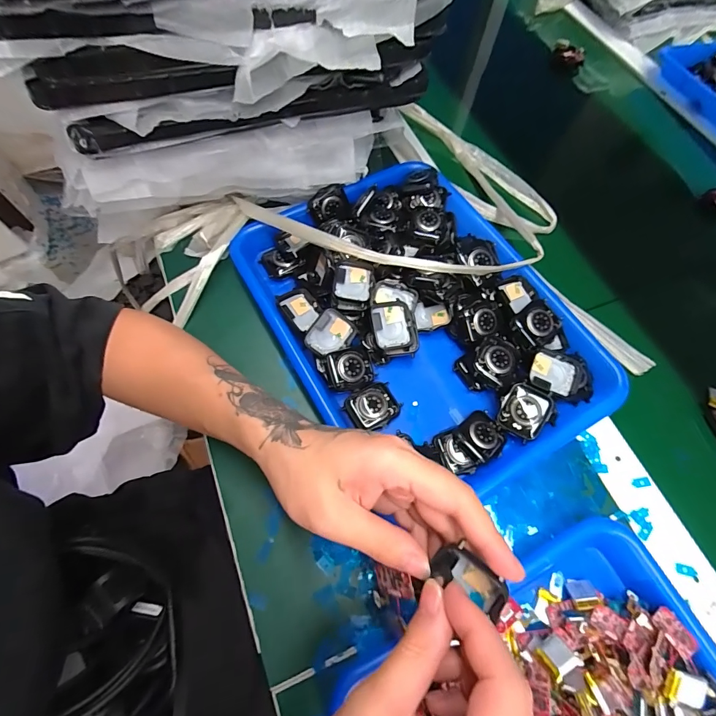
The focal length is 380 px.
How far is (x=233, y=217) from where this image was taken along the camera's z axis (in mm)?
397

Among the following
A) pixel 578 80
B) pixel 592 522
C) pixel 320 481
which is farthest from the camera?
pixel 578 80

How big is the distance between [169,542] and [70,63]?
1.359 ft

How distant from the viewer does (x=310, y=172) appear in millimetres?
387

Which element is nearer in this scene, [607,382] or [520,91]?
[607,382]

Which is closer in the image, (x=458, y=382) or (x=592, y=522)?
(x=592, y=522)

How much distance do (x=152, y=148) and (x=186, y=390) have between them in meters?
0.208

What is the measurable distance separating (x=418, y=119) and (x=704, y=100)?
39.8cm

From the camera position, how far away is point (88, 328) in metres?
0.298

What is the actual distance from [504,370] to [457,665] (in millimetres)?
216

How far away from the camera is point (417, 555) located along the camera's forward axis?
0.658ft

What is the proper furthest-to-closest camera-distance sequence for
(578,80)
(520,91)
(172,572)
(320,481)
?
(520,91), (578,80), (172,572), (320,481)

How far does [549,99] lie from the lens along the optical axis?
3.414 feet

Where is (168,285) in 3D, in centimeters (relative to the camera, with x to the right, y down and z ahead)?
(-19.1, -7.3, 38.2)

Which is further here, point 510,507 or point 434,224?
point 434,224

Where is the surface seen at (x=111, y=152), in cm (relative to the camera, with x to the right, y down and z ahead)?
(-20.2, -16.9, 31.2)

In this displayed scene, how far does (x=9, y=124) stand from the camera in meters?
1.311

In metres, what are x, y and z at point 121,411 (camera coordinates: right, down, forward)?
(-0.475, 0.108, 0.762)

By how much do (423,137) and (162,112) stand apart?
1.115ft

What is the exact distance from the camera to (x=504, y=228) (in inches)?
17.29

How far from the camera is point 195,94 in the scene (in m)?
0.294

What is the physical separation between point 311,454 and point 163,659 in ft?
0.857

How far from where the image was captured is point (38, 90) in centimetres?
26.9
